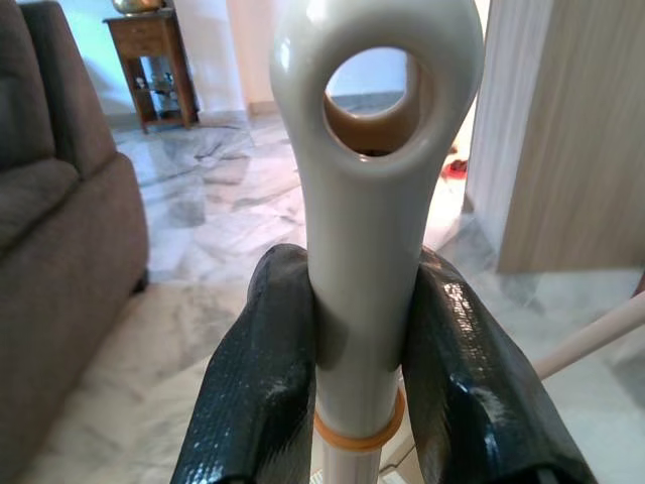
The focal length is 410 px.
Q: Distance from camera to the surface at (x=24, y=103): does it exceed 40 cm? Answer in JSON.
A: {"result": true}
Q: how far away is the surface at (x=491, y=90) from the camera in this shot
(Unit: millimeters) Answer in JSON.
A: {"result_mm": 1264}
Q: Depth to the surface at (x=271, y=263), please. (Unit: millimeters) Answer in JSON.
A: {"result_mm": 85}
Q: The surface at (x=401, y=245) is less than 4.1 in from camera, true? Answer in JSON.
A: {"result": true}
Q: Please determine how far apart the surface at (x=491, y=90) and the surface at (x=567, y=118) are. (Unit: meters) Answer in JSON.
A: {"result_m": 0.311}
